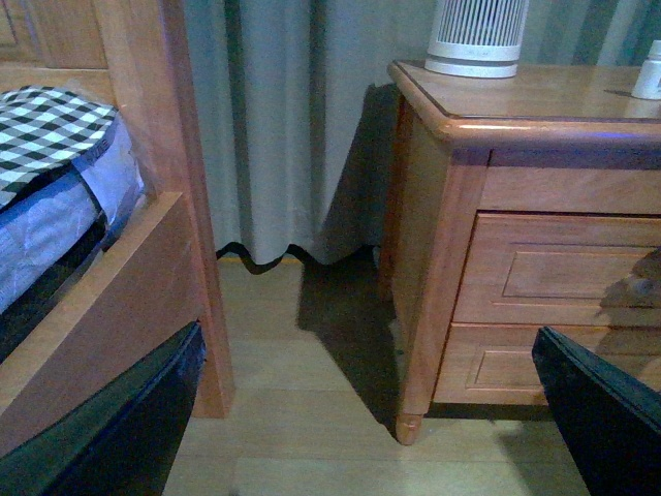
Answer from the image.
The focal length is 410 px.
Need depth of the bed @ (x=62, y=176) from the camera. A rough figure will do. Tell me briefly. I'd estimate 12 inches.
